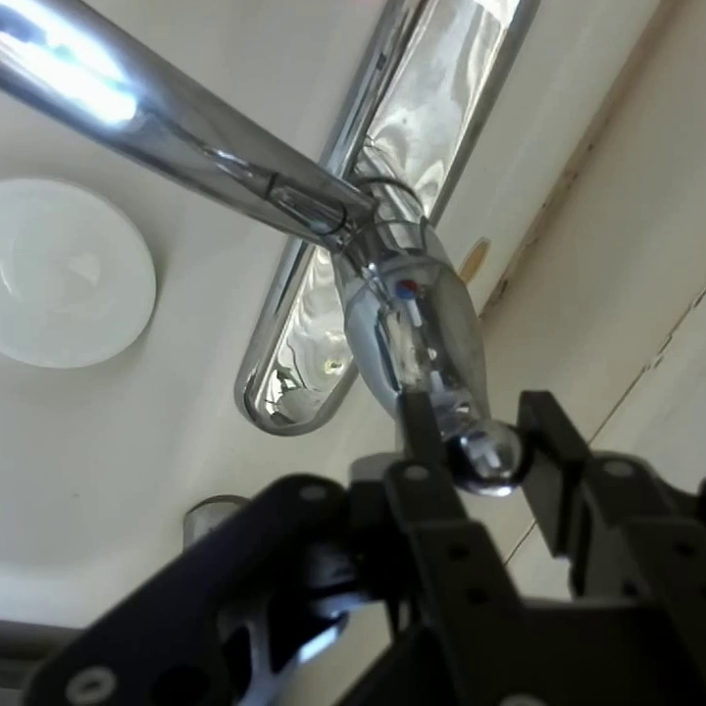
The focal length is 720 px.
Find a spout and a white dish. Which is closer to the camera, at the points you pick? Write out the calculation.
Spout: at (136, 113), depth: about 18.4 cm
White dish: at (47, 272), depth: about 48.3 cm
Compare the depths: 18.4 < 48.3
Closer: spout
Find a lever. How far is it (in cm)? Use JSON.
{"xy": [414, 323], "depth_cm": 23.4}
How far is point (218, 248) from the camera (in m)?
0.474
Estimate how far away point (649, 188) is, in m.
0.295
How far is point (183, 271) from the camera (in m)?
0.483
